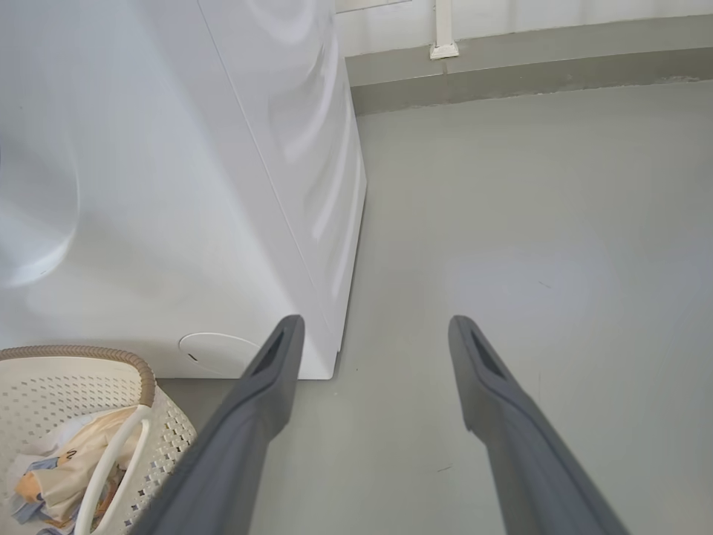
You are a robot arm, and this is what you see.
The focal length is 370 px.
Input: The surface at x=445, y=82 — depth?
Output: I'd estimate 81 centimeters.
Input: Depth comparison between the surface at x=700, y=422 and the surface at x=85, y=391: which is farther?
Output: The surface at x=85, y=391, by depth.
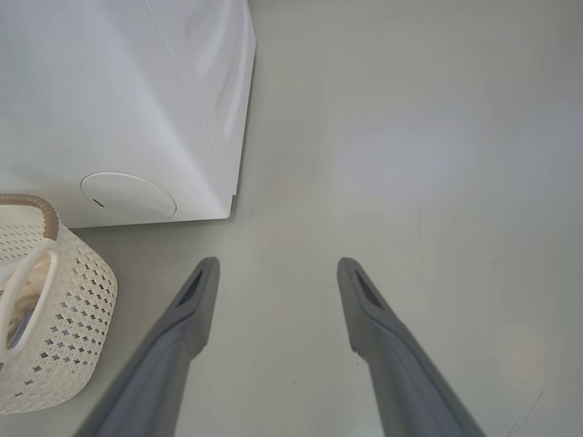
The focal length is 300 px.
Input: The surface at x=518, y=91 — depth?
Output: I'd estimate 43 centimeters.
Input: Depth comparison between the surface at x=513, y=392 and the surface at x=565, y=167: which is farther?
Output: The surface at x=565, y=167, by depth.
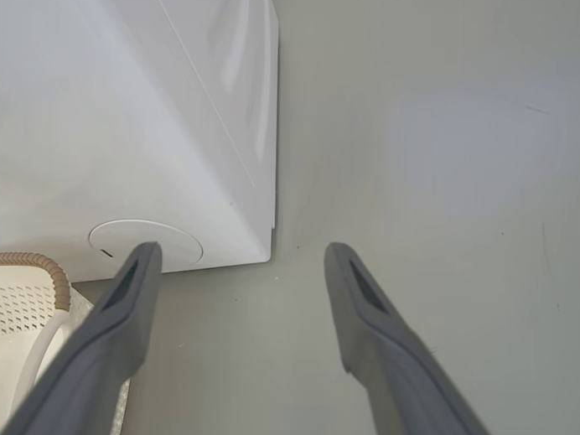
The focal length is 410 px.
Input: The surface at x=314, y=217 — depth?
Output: I'd estimate 44 centimeters.
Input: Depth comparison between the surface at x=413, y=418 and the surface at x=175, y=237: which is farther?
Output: The surface at x=175, y=237, by depth.
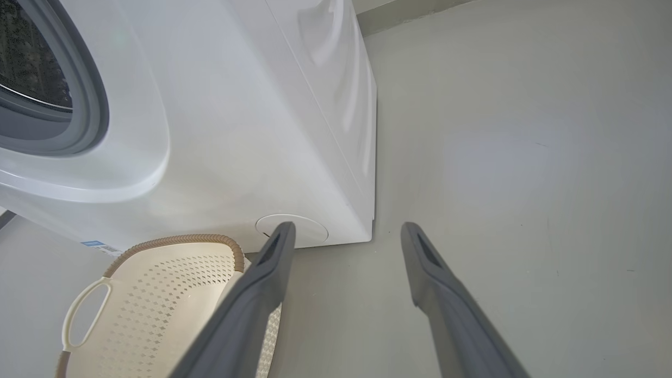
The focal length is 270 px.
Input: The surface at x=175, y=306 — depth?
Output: I'd estimate 50 centimeters.
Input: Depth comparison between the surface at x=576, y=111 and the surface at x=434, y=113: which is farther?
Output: The surface at x=434, y=113, by depth.
